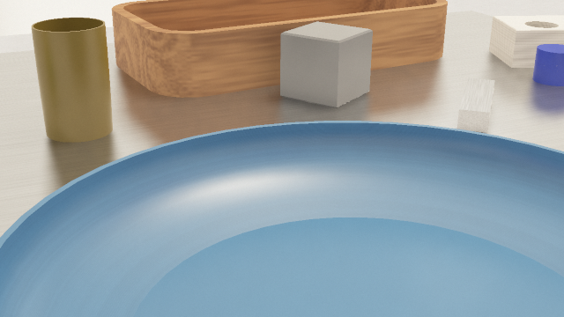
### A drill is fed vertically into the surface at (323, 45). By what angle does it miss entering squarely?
88°

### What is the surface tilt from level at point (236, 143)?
77°

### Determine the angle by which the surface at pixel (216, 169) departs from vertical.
46°

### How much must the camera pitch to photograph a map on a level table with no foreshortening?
68°

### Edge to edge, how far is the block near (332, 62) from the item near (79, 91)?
11 cm

